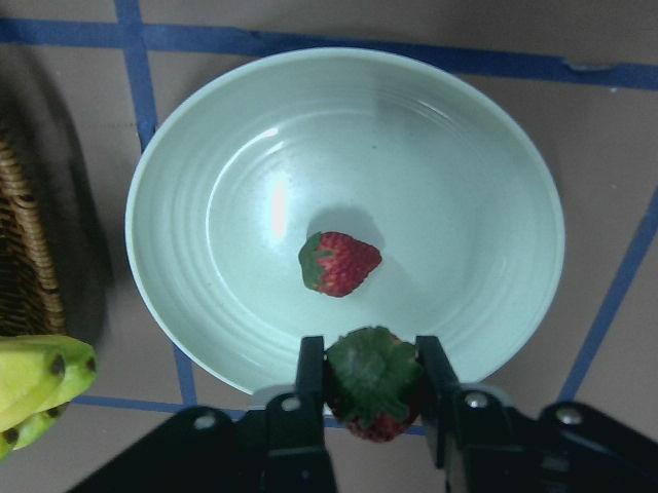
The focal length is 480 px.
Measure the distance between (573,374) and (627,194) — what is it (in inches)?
4.75

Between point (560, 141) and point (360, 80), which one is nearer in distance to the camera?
point (360, 80)

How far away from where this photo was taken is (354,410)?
0.126m

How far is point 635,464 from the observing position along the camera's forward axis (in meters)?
0.088

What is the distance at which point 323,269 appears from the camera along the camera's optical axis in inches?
8.54

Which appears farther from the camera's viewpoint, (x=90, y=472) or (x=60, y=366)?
(x=90, y=472)

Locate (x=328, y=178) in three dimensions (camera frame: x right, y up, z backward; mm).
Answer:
(-4, 30, -219)

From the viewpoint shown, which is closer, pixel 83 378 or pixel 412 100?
pixel 412 100

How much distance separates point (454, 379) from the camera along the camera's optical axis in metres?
0.124

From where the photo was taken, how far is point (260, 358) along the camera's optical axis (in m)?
0.272

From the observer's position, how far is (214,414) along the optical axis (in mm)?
107

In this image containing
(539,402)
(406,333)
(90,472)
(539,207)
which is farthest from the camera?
(90,472)

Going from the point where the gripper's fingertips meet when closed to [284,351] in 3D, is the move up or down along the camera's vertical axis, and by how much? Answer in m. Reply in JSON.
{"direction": "down", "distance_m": 0.022}

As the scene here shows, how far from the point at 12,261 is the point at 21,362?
0.084 metres

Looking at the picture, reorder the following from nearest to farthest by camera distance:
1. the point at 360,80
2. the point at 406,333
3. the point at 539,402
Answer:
the point at 360,80
the point at 406,333
the point at 539,402

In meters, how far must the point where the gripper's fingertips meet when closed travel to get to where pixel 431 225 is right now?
0.091

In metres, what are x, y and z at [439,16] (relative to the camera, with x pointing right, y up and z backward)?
(0.039, 0.088, -0.185)

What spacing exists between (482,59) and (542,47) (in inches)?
0.91

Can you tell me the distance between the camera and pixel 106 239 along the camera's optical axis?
0.250m

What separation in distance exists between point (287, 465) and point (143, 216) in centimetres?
16.3

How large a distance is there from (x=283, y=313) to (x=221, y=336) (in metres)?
0.035

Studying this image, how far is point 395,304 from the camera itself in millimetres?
257

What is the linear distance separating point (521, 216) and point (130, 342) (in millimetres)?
233

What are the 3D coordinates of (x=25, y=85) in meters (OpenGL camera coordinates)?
(-0.136, 0.069, -0.208)

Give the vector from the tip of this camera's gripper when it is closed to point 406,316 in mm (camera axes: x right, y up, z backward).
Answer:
(26, 0, -101)

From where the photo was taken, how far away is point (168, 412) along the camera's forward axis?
328mm

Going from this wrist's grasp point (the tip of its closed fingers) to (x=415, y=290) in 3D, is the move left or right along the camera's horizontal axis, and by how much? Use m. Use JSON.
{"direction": "right", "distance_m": 0.029}
